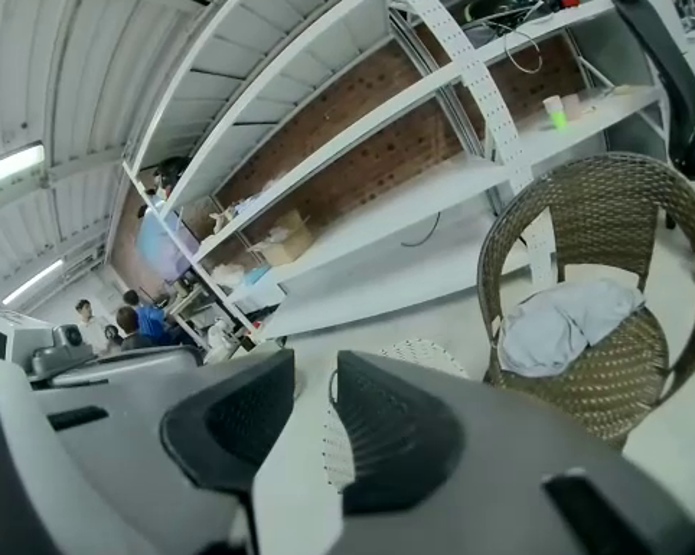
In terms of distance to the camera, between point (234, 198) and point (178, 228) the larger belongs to point (234, 198).
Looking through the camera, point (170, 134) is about 1.03 meters away.
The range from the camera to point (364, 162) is 1.39 meters.
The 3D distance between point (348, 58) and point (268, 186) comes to 0.90 meters.
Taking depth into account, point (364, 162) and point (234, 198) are 1.23 meters apart.
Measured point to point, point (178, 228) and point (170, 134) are 0.73 meters apart.
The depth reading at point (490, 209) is 1.31 meters.
